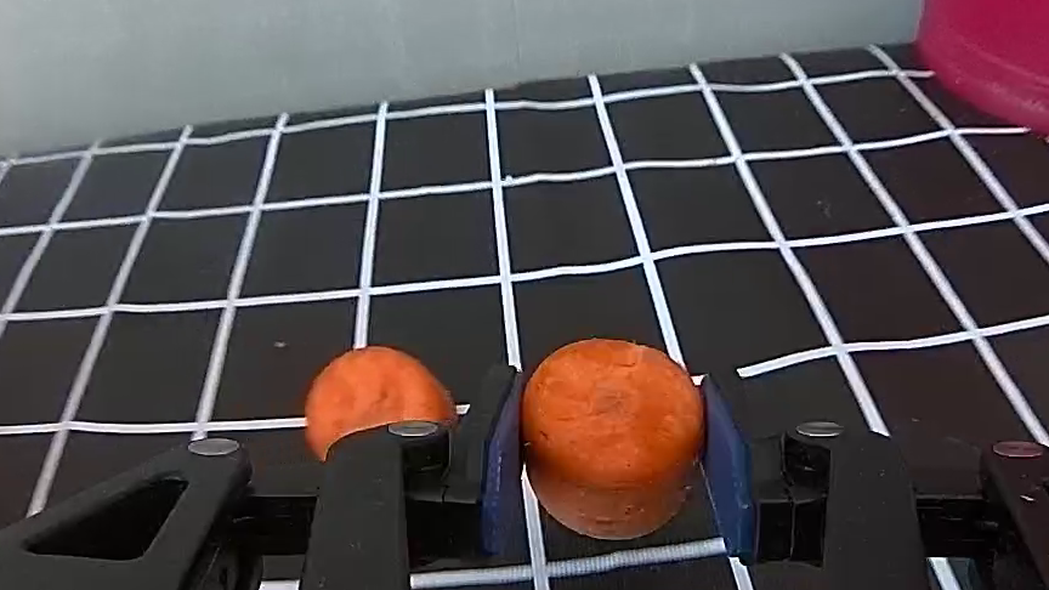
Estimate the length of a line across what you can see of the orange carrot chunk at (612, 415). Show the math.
Actual size ≈ 3.0 cm
Endpoints: (612, 339), (612, 539)
Size in the image = 539 − 339 = 200 px
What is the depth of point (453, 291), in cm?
24.1
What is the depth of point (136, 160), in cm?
30.3
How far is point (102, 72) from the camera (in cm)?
34.3
